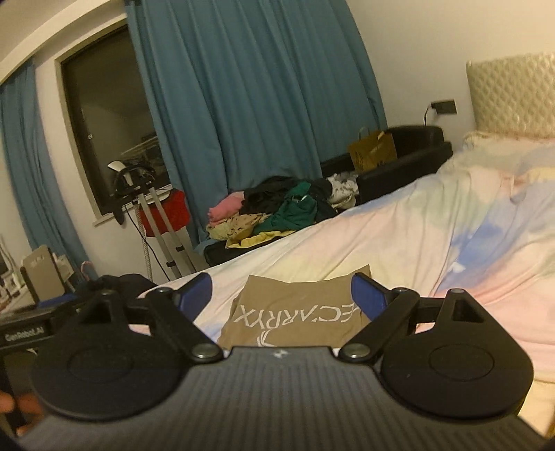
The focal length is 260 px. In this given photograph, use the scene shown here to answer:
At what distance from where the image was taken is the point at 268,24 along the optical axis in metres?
1.408

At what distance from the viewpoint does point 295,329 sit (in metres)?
0.431

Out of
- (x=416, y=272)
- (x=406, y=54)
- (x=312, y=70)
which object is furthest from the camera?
(x=312, y=70)

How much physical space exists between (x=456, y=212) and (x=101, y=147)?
6.924 feet

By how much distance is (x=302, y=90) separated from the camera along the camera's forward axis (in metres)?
1.620

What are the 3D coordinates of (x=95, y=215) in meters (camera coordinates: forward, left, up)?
(1.547, 1.386, 0.010)

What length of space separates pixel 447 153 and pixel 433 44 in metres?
0.655

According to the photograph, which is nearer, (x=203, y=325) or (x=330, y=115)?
(x=203, y=325)

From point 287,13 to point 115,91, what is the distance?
138.6 cm

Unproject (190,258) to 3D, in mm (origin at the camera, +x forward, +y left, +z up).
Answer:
(1448, 544, -247)

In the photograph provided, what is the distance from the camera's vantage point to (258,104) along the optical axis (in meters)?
1.577

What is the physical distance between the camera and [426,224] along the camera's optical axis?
22.51 inches

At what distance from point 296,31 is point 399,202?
1.497 meters

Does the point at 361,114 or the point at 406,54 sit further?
the point at 361,114

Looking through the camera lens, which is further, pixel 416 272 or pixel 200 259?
pixel 200 259

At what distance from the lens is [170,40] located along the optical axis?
129.4 centimetres

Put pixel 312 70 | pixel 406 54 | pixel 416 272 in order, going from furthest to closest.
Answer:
pixel 312 70 > pixel 406 54 > pixel 416 272

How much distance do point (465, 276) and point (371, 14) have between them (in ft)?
5.952

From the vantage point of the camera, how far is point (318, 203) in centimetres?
129.4

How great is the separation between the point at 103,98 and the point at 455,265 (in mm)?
2213

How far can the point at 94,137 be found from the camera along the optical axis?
4.912ft

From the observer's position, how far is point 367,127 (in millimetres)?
1824

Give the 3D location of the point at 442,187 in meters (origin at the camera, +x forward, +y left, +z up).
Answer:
(0.681, -0.491, 0.090)
